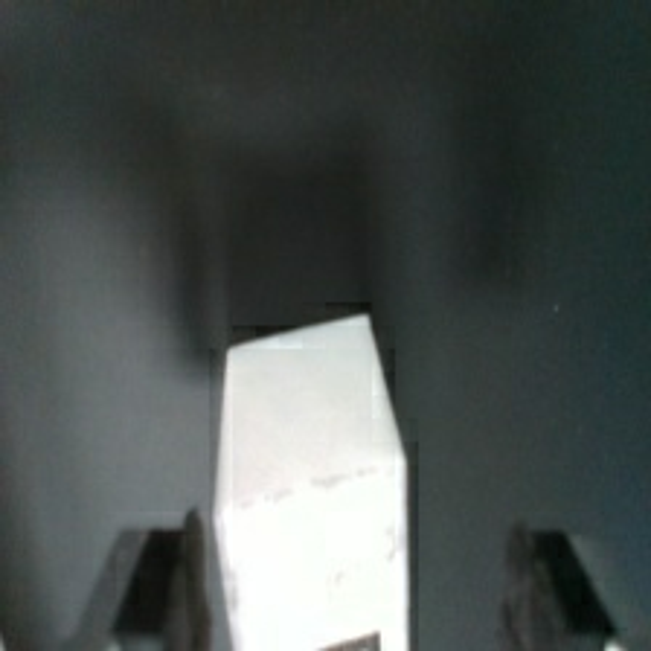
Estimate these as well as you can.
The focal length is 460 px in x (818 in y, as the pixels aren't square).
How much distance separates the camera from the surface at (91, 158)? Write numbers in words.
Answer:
Nine centimetres.
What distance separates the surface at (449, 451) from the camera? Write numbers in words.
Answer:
Eleven centimetres.
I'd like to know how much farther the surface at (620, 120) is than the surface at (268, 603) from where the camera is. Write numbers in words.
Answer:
Two centimetres.
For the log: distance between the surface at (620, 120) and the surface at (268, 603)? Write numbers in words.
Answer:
Nine centimetres.
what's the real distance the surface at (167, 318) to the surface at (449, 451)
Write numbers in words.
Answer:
Seven centimetres.
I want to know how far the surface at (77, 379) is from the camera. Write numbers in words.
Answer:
Ten centimetres.
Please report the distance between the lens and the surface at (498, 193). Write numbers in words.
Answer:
Ten centimetres.
